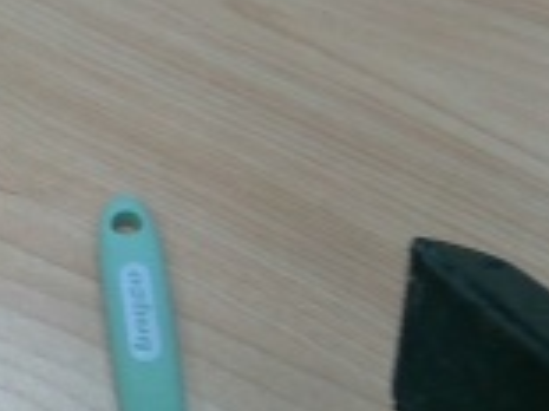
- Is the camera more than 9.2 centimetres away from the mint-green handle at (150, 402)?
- yes
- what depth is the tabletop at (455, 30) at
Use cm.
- approx. 24.7 centimetres
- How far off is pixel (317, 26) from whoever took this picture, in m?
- approx. 0.240 metres
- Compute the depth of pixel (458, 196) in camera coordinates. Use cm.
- approx. 21.2 centimetres
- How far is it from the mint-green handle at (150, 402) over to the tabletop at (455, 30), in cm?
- approx. 14.8 centimetres
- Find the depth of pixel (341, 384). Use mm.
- approx. 177 millimetres
